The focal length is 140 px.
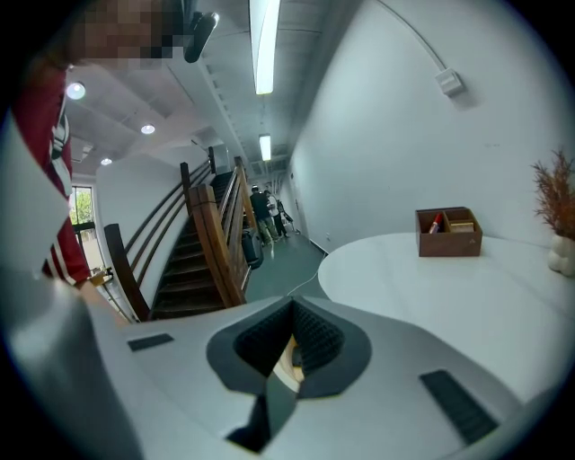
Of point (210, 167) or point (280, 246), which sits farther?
point (210, 167)

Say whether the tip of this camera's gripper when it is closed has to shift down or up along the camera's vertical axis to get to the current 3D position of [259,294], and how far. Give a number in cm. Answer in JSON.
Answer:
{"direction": "down", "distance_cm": 81.6}

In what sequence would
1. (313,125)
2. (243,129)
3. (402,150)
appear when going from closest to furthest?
(402,150), (313,125), (243,129)

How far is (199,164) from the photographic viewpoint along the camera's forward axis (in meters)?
3.73

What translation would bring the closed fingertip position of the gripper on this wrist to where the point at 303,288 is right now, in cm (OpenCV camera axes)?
(15.4, 69.7, 150.7)

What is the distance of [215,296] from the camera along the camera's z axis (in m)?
1.50

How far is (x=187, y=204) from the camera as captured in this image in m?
2.75

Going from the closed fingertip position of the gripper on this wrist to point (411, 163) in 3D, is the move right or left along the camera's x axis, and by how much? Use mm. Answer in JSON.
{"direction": "right", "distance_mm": 629}

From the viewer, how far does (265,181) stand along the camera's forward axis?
4.58 meters

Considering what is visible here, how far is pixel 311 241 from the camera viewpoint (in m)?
3.27

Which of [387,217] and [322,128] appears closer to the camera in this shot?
[387,217]

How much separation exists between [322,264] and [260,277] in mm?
1889

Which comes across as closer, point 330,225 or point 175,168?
point 330,225

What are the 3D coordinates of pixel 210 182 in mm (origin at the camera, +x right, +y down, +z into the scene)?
(-2807, -1610, 4177)

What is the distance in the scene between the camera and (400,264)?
1.056 feet

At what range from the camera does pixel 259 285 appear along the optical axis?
189.4 centimetres

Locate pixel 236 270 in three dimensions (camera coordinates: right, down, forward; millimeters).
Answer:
(-703, 538, 1633)

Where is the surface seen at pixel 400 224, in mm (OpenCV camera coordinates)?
(674, -31, 710)

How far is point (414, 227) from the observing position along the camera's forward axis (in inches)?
23.76

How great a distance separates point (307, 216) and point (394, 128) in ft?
8.39

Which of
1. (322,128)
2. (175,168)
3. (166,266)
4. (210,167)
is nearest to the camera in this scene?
(322,128)

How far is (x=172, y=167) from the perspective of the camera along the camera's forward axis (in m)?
2.42

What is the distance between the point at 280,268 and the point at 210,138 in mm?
6017

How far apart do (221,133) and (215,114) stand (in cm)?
49.8

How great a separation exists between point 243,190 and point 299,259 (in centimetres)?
192.9

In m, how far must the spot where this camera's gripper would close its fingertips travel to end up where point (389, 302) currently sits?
0.25

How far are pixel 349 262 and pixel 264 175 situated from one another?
15.272ft
